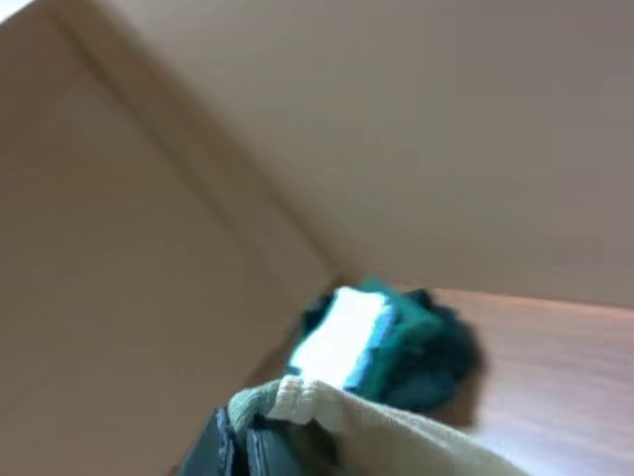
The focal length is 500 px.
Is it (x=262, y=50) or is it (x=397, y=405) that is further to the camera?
(x=262, y=50)

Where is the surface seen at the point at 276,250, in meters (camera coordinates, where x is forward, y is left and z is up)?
(1.029, 0.085, -0.026)

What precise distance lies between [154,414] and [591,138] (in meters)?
0.80

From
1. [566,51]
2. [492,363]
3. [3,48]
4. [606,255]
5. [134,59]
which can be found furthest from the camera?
[134,59]

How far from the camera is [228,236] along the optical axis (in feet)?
3.26

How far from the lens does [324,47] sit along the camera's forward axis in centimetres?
61.6

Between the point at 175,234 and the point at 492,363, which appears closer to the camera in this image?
the point at 492,363

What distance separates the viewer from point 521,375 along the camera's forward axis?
63.4cm

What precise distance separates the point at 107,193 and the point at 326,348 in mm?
496

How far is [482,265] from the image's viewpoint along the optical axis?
74.0 cm

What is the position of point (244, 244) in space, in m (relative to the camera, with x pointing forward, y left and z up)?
(1.009, 0.150, -0.013)

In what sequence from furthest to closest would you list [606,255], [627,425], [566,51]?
[606,255] → [627,425] → [566,51]

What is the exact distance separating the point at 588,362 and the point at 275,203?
59.3cm

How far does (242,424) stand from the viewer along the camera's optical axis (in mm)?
82

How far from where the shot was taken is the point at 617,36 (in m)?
0.42

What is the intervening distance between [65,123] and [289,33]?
46.0 centimetres

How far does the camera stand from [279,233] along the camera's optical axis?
3.359 feet

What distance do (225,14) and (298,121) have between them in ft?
0.60

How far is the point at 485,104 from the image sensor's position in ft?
1.76

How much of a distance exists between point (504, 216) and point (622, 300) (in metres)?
0.16

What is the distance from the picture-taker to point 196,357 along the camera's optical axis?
37.23 inches

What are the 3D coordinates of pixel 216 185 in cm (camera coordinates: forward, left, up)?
(97.5, 20.0, 10.4)
